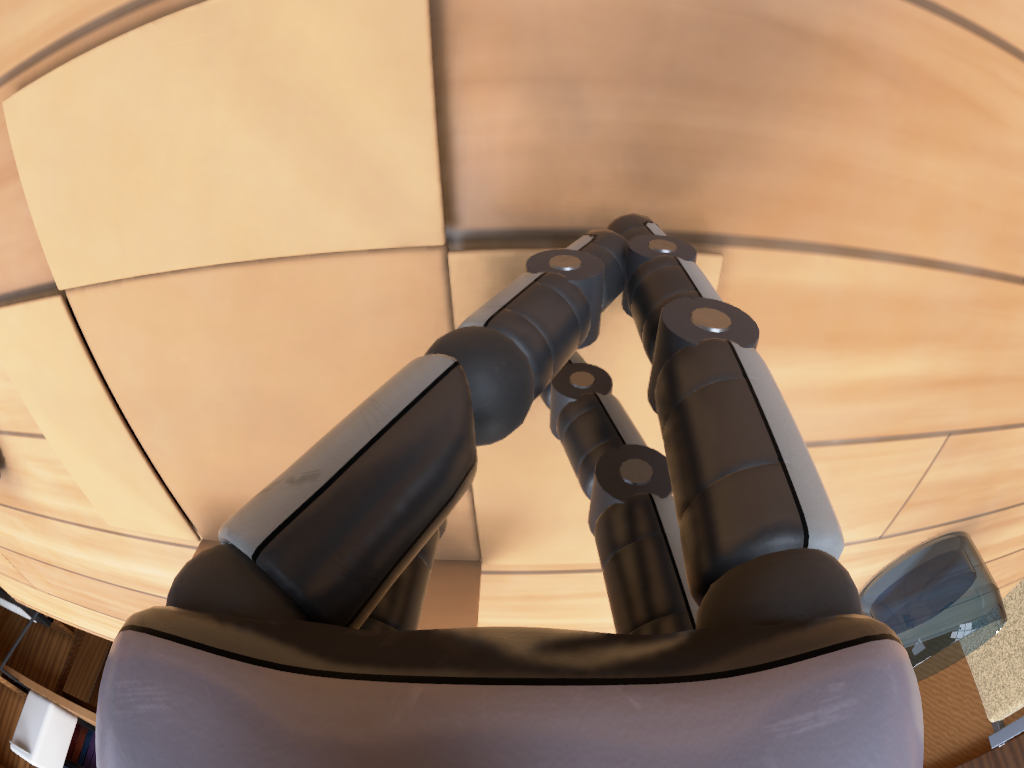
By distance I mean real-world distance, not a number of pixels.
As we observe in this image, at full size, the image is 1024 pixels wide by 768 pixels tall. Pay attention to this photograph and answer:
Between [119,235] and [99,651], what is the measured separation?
3495 mm

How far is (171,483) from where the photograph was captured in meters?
0.23

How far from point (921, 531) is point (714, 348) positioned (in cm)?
35.8

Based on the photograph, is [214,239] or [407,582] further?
[214,239]

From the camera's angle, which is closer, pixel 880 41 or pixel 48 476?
pixel 880 41

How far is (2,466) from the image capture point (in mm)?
252

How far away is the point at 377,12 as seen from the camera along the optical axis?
0.11 meters

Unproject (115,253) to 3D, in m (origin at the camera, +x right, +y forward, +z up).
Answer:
(-0.153, 0.147, 0.050)

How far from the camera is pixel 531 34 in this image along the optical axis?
11.8 centimetres

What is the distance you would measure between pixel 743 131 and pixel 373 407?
0.459ft

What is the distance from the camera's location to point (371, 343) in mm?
176

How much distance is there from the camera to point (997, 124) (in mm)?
112

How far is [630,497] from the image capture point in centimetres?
9.7

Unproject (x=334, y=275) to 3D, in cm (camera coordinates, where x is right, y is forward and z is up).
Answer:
(-6.0, 15.9, 3.6)

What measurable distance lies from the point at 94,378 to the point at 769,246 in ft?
0.97

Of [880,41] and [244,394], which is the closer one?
[880,41]

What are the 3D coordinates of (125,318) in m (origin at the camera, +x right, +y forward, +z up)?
(-0.163, 0.168, 0.028)

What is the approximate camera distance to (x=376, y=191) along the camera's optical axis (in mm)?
139

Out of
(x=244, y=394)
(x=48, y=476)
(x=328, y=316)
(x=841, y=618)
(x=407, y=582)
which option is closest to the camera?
(x=841, y=618)

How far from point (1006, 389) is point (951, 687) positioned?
6.490 feet

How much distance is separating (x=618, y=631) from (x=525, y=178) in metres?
0.13

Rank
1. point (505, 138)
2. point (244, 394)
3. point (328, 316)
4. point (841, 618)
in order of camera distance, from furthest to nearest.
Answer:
point (244, 394) > point (328, 316) > point (505, 138) > point (841, 618)

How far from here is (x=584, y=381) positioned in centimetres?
12.8
